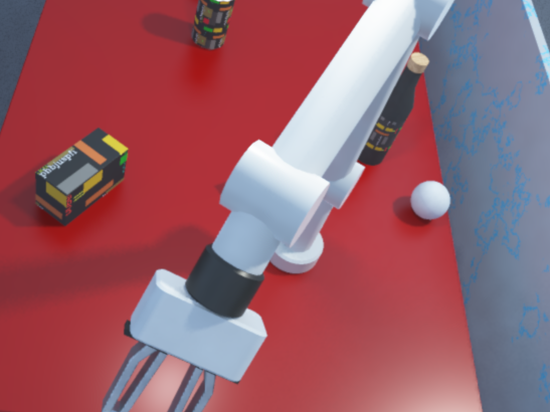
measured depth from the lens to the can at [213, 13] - 1.30 m
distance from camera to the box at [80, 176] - 1.01 m
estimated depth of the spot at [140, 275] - 1.03 m
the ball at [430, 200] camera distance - 1.20 m
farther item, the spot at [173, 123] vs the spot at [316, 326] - the spot at [173, 123]
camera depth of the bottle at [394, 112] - 1.19 m
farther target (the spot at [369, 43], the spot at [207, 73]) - the spot at [207, 73]
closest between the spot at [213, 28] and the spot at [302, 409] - the spot at [302, 409]
